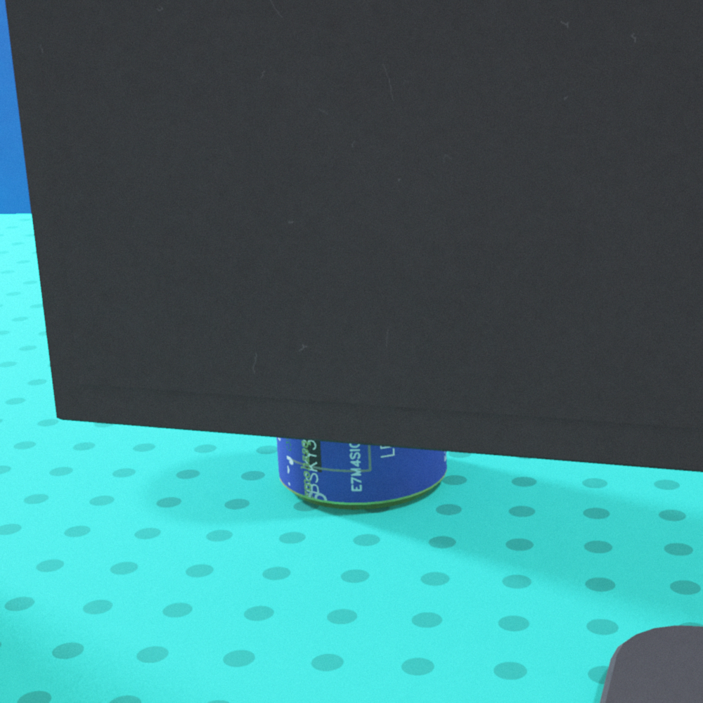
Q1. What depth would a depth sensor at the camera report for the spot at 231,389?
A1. The spot at 231,389 sits about 13.6in away.

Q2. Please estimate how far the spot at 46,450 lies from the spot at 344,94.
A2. I'd say 14.0in.

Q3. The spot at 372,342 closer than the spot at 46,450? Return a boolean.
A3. True

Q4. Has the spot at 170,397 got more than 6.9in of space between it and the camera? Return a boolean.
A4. True

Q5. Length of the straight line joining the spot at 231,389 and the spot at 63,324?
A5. I'd say 2.0in.

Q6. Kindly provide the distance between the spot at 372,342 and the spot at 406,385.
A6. Roughly 0.6in.

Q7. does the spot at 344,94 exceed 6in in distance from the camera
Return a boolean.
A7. True

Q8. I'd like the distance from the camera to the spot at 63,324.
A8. Somewhere near 14.1in.

